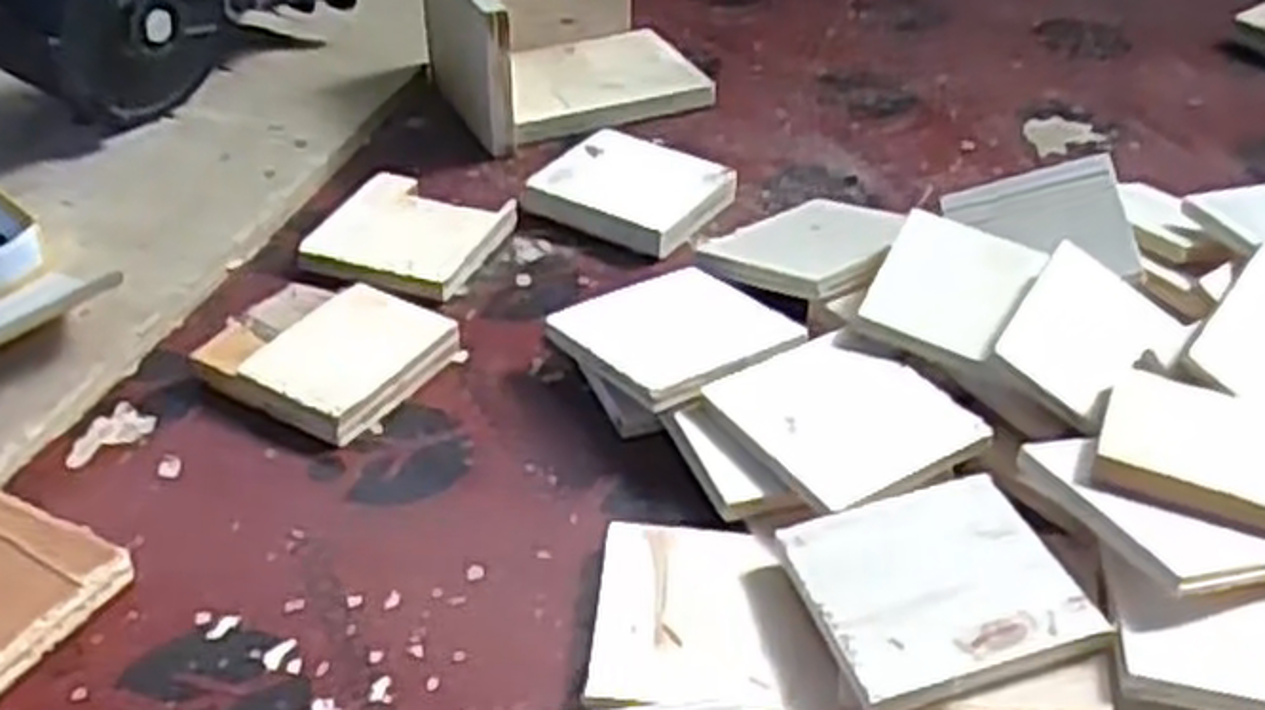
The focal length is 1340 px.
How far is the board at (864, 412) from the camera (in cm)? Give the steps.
Opposite edges: (701, 389), (991, 437)
Real span ≈ 12.5 cm
Span in the image = √((991 - 701)² + (437 - 389)²) = 294 px
Distance = focal length × real span / span in the image = 1340 × 12.5 / 294 = 57.0 cm
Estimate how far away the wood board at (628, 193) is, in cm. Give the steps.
Opposite edges: (519, 198), (737, 178)
Real span ≈ 12.3 cm
Span in the image = √((737 - 519)² + (198 - 178)²) = 219 px
Distance = focal length × real span / span in the image = 1340 × 12.3 / 219 = 75.3 cm
